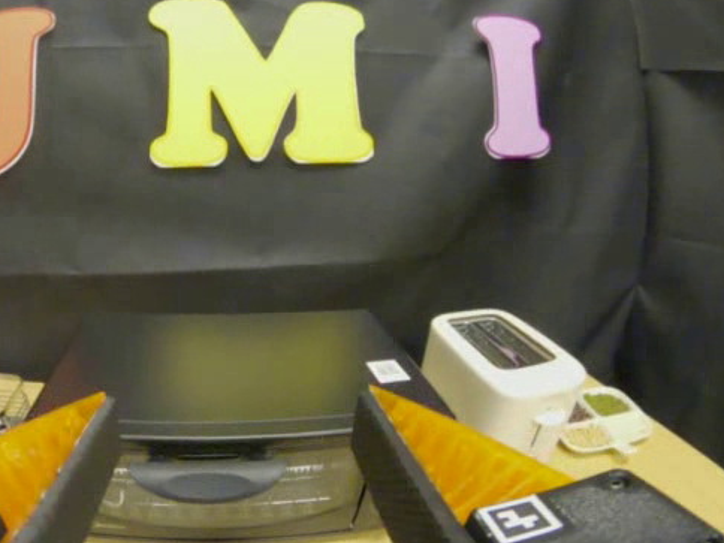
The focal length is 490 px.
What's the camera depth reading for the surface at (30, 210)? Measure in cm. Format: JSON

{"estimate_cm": 57.4}

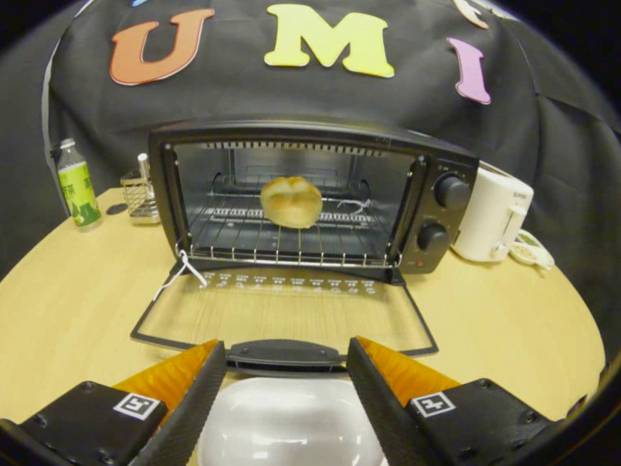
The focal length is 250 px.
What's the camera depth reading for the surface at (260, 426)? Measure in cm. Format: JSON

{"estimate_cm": 12.5}

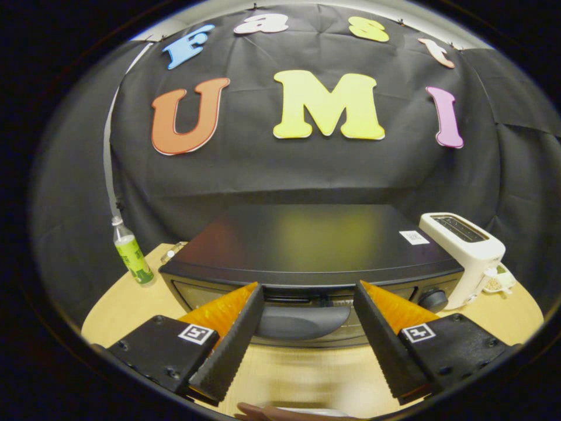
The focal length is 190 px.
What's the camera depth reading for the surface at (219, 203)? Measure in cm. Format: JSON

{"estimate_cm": 56.4}

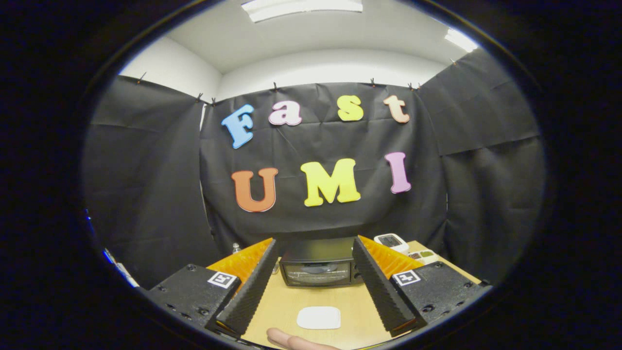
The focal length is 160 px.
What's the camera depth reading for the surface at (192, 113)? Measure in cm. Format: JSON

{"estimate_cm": 87.8}

